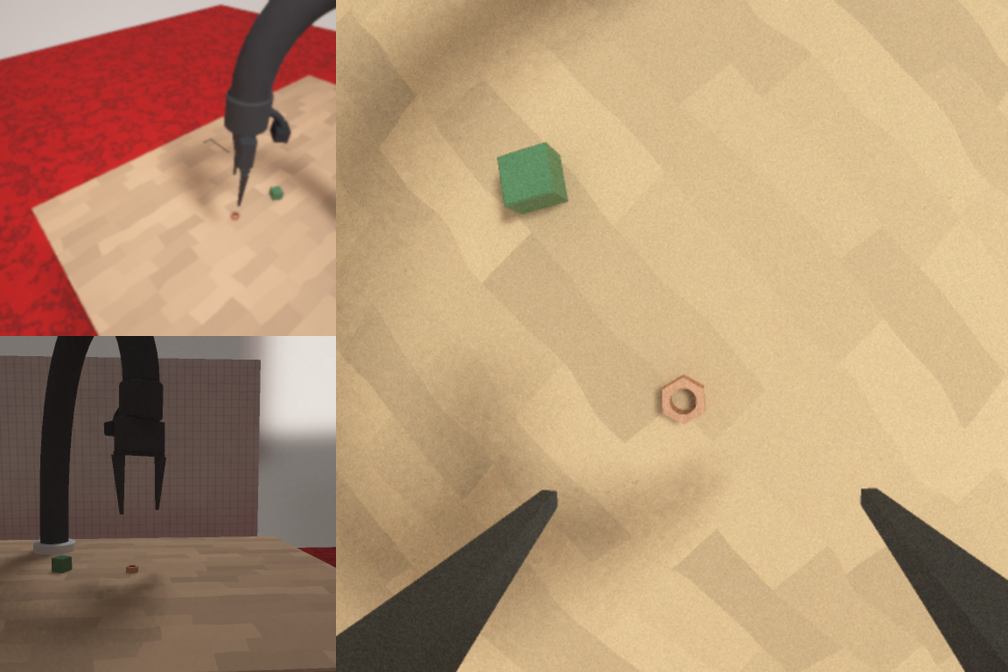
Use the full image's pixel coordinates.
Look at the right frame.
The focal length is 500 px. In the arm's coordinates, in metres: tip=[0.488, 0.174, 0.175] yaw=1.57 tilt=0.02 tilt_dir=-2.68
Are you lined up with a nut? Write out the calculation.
Nut: at (676, 412)
Spot straight below the gripper: (710, 415)
Gap right in the picture ≈ -0.015 m
Gap up in the picture ≈ 0.004 m
Picture right, in the arm's axes = (cos(yaw), sin(yaw)) = (cos(1.57), sin(1.57)) = (0.001, 1.000)
Picture up, in the arm's axes = (-sin(yaw), cos(yaw)) = (-1.000, 0.001)
Move = gap right × picture right + gap up × picture up = -0.015 × (0.001, 1.000) + 0.004 × (-1.000, 0.001) = (-0.004, -0.015) m
Goal = tip + move = (0.488, 0.174) + (-0.004, -0.015) = (0.484, 0.159) m
Distance to move = √((-0.004)² + (-0.015)²) = 0.016 m
Lined up (within 0.02 m)? 0.016 < 0.02, so yes
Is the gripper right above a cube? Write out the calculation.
Cube: at (532, 178)
Spot straight below the gripper: (710, 415)
Gap right in the picture ≈ -0.077 m
Gap up in the picture ≈ 0.111 m
Picture right, in the arm's axes = (cos(yaw), sin(yaw)) = (cos(1.57), sin(1.57)) = (0.001, 1.000)
Picture up, in the arm's axes = (-sin(yaw), cos(yaw)) = (-1.000, 0.001)
Move = gap right × picture right + gap up × picture up = -0.077 × (0.001, 1.000) + 0.111 × (-1.000, 0.001) = (-0.111, -0.077) m
Goal = tip + move = (0.488, 0.174) + (-0.111, -0.077) = (0.377, 0.097) m
Distance to move = √((-0.111)² + (-0.077)²) = 0.135 m
Lined up (within 0.02 m)? 0.135 ≥ 0.02, so no
